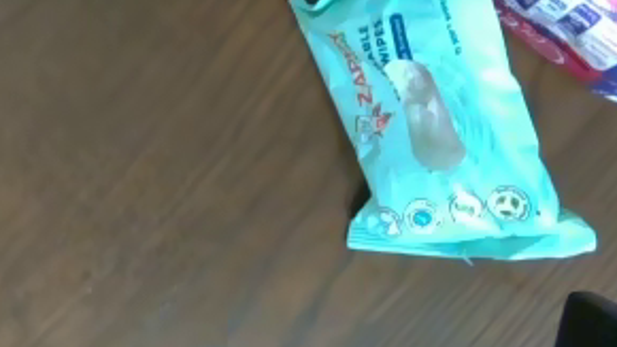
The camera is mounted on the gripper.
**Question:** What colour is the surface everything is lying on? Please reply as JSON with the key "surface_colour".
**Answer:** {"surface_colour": "brown"}

**Question:** Report the depth value at the teal packet at (x=437, y=105).
**Answer:** around 0.255 m

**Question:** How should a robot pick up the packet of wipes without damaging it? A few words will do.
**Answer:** Grip gently; the packaging is soft.

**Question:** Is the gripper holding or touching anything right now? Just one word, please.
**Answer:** Nothing

